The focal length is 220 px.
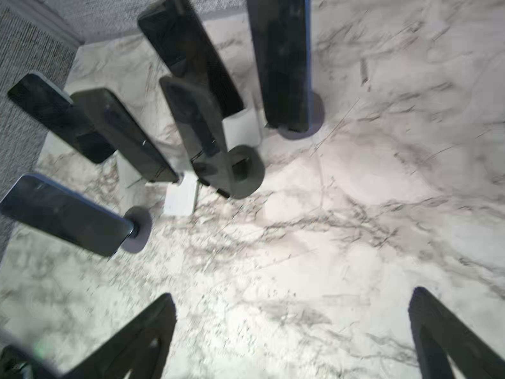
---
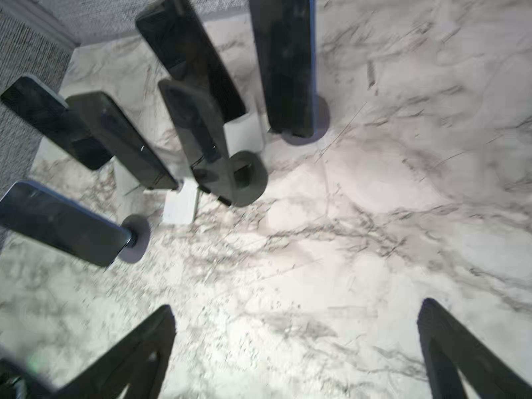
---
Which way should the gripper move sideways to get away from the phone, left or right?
right
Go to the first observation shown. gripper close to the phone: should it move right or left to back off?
right
